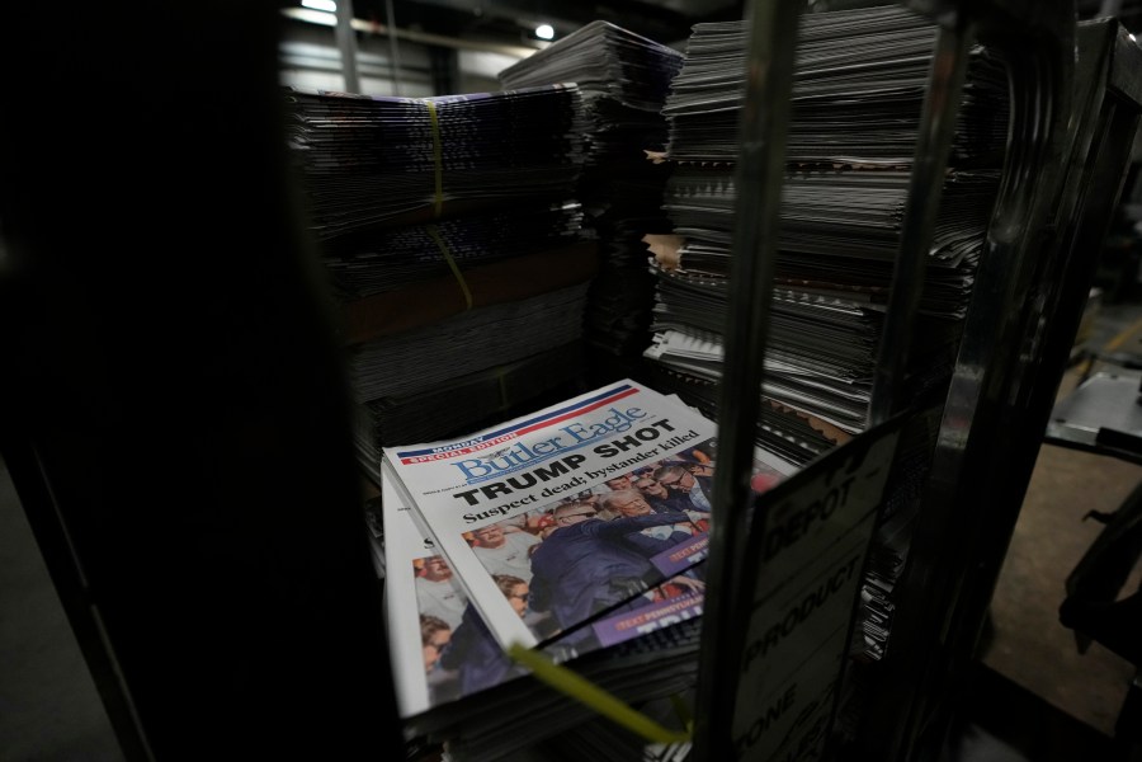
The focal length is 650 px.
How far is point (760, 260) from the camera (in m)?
0.32
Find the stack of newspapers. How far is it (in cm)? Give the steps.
Pixel: (448, 248)
Edges: (429, 99), (467, 427)
Apparent size = √((467 - 429)² + (427 - 99)²) = 330 px
Real size ≈ 38.3 cm
Depth = focal length · real size / apparent size = 650 · 38.3 / 330 = 75.4 cm
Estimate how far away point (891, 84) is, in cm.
58.0
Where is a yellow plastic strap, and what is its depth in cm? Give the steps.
Pixel: (594, 696)
Edges: (508, 649), (685, 741)
Apparent size = √((685 - 508)² + (741 - 649)²) = 199 px
Real size ≈ 12.5 cm
Depth = focal length · real size / apparent size = 650 · 12.5 / 199 = 40.8 cm
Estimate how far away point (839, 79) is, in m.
0.61
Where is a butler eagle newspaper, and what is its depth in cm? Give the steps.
Pixel: (544, 479)
Edges: (425, 525), (709, 421)
Apparent size = √((709 - 425)² + (525 - 421)²) = 302 px
Real size ≈ 30.9 cm
Depth = focal length · real size / apparent size = 650 · 30.9 / 302 = 66.5 cm
